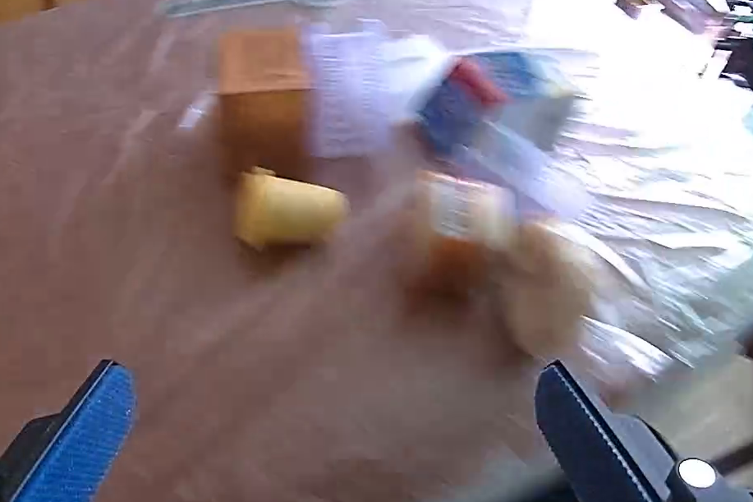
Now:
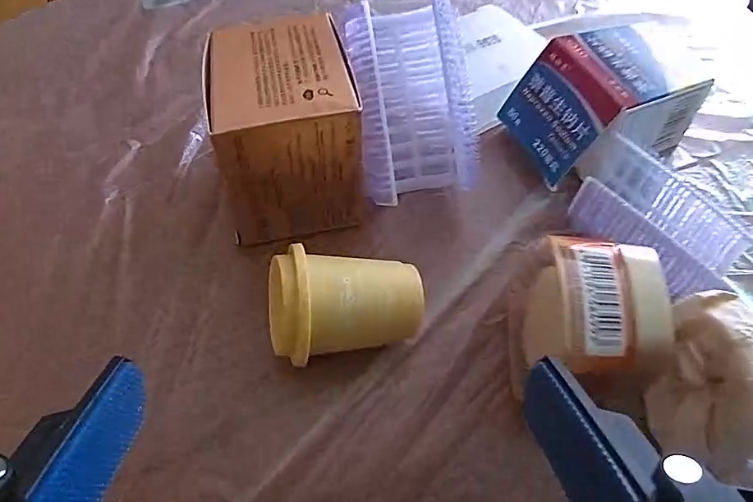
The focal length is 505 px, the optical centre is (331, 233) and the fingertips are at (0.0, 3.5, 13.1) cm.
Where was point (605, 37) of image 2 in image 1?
[498, 57]
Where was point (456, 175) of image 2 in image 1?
[380, 145]
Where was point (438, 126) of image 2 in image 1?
[369, 112]
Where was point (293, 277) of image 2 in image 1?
[259, 185]
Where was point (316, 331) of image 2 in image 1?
[271, 222]
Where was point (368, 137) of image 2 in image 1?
[319, 112]
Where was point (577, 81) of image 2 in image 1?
[467, 85]
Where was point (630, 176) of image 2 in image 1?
[499, 150]
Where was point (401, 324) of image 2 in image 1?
[328, 225]
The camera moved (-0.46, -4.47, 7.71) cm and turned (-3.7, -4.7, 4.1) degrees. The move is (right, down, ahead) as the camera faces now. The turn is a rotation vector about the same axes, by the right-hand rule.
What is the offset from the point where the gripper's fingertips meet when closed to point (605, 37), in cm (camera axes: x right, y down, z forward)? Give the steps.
In image 1: (498, 57)
Lens distortion: too large to triangulate
Depth by eye ~ 18.4 cm
Right of the camera ~ 11.9 cm
Down from the camera ~ -8.5 cm
From the fingertips = (right, down, depth) - fingertips = (11.9, -8.5, 18.4) - (0.0, 3.5, 13.1) = (11.9, -12.0, 5.3) cm
Would the fingertips close on that exact spot? no
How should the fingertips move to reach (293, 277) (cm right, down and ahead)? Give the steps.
In image 1: (259, 185)
Lens distortion: small
Corrected for the turn = (259, 185) rotated by (3.7, 4.7, -4.1) degrees = (296, 156)
Shift in y = 156 - 277 = -121 px
Pixels from centre = 156 - 233 = -77 px
Depth = (focal length * move down - pixels from centre * move ahead) / shift = (505 * (-4.47) - (-77) * 7.71) / (-121) = (-2257.35 - (-593.67)) / (-121) = -1663.68 / (-121) = 13.7 cm
Right of the camera = (x - centre x) * depth / focal length = (293 - 331) * 13.7 / 505 = -1.0 cm
Down from the camera = (y - centre y) * depth / focal length = (277 - 233) * 13.7 / 505 = 1.2 cm
From the fingertips = (right, down, depth) - fingertips = (-1.0, 1.2, 13.7) - (0.0, 3.5, 13.1) = (-1.0, -2.3, 0.6) cm
Would the fingertips close on that exact spot? no
